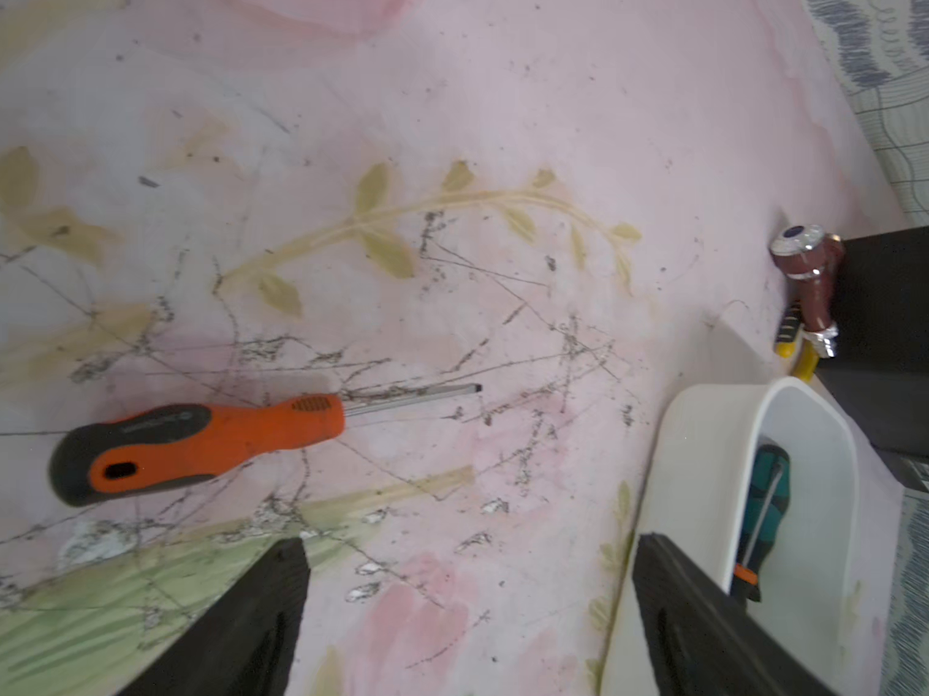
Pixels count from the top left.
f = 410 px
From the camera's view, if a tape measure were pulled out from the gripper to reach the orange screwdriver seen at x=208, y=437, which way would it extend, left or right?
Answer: left
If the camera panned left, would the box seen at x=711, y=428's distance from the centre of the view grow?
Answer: yes
